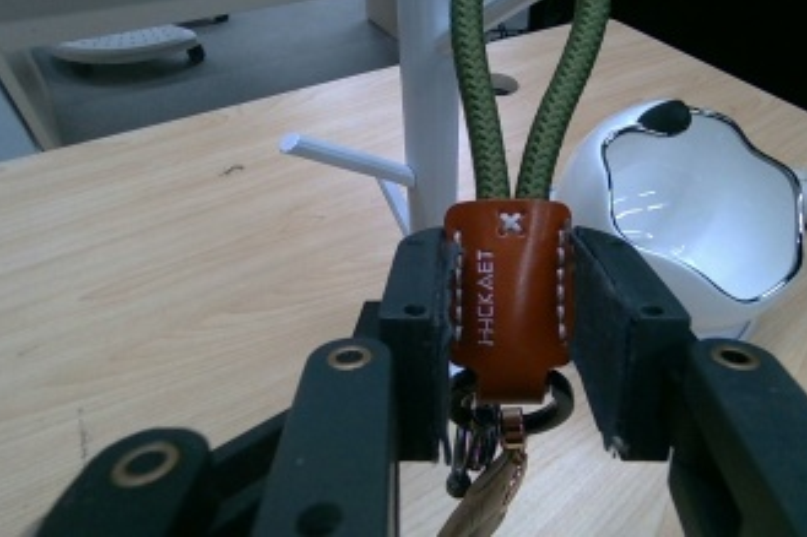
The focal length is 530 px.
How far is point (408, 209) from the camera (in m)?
0.223
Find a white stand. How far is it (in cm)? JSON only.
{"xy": [435, 167], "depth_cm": 20.0}
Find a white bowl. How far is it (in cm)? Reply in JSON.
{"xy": [670, 185], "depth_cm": 34.0}
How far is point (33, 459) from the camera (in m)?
0.250
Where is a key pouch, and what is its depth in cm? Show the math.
Position in the image: (511, 310)
Edges: (506, 198), (514, 399)
Size in pixels = √((514 − 506)² + (399 − 198)²) = 201 px
Real size ≈ 3.5 cm
Depth = focal length × real size / size in pixels = 530 × 3.5 / 201 = 9.2 cm
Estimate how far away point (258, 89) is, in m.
1.722
